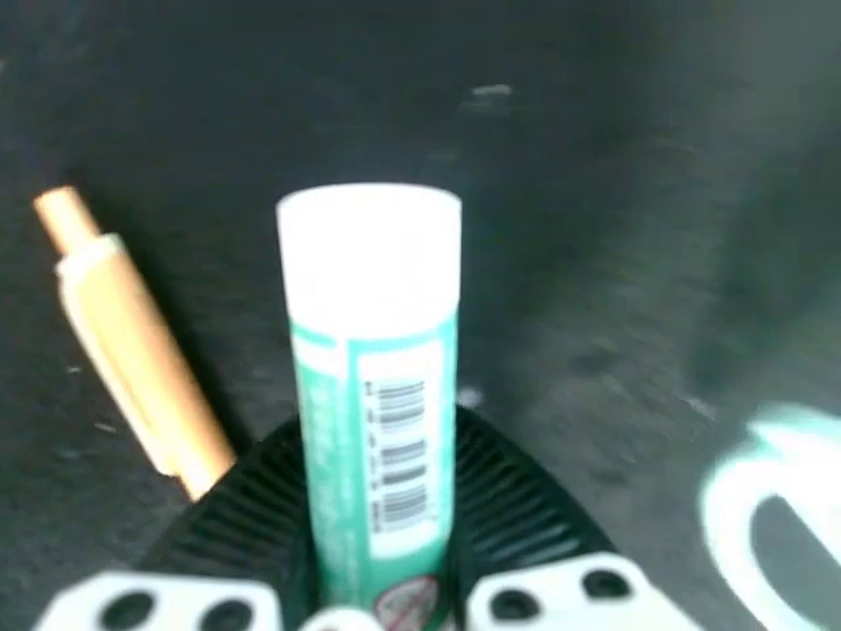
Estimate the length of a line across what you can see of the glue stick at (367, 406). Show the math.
Physical size ≈ 2.2 cm
Opposite edges: (300, 406), (454, 406)
Apparent size = 454 - 300 = 154 px
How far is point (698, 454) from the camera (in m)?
0.178
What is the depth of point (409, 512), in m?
0.086
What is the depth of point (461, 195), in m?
0.146
